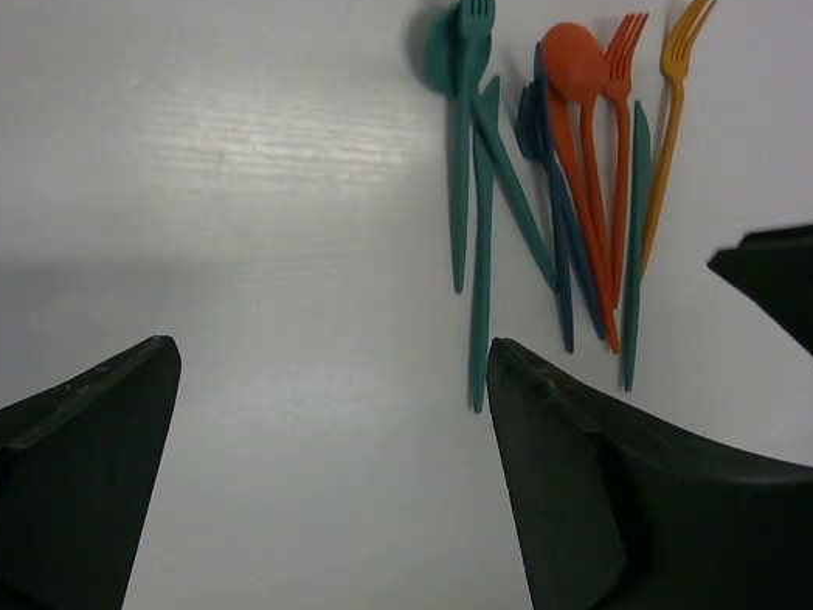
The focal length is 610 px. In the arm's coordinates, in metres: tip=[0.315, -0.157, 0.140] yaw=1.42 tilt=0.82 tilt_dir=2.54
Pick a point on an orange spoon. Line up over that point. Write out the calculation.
Orange spoon: at (571, 50)
Spot straight below the gripper: (211, 272)
Offset right in the picture ≈ 0.197 m
Offset up in the picture ≈ 0.111 m
Picture right, in the arm's axes = (cos(yaw), sin(yaw)) = (cos(1.42), sin(1.42)) = (0.150, 0.989)
Picture up, in the arm's axes = (-sin(yaw), cos(yaw)) = (-0.989, 0.150)
Move = offset right · picture right + offset up · picture up = 0.197 · (0.150, 0.989) + 0.111 · (-0.989, 0.150) = (-0.080, 0.211) m
New position = tip + move = (0.315, -0.157) + (-0.080, 0.211) = (0.235, 0.054) m
Distance to move = √((-0.080)² + 0.211²) = 0.226 m
Lined up to begin with (within 0.02 m)? 0.226 ≥ 0.02, so no
